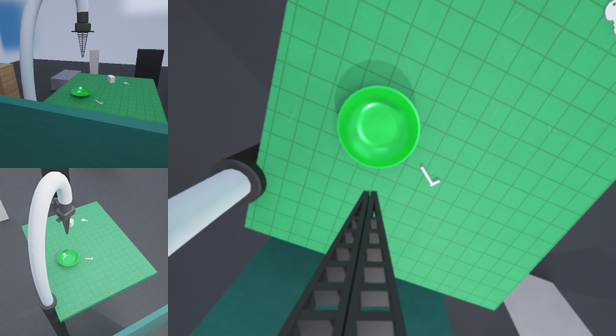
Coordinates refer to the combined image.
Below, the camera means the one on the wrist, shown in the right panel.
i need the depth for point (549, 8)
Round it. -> Point (549, 8) sits about 29 cm away.
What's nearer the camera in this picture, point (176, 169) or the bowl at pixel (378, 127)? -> I'd say the bowl at pixel (378, 127).
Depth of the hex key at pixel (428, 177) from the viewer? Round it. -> Close to 38 cm.
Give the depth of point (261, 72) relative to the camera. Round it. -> Roughly 118 cm from the viewpoint.
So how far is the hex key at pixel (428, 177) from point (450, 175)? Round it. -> About 4 cm.
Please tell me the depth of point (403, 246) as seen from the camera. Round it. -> The camera is 45 cm from point (403, 246).
